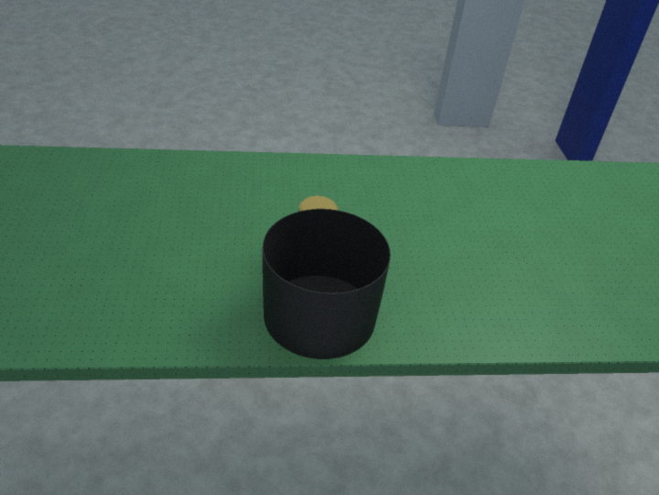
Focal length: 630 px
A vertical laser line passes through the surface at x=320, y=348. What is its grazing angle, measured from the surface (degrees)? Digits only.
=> 2
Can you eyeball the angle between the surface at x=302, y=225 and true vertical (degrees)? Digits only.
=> 1
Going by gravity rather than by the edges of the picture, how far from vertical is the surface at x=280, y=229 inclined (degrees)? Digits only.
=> 0
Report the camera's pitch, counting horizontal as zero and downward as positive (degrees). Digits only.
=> 41
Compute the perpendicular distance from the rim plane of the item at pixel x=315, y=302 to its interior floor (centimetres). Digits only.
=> 14
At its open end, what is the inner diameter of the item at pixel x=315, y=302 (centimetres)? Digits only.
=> 19
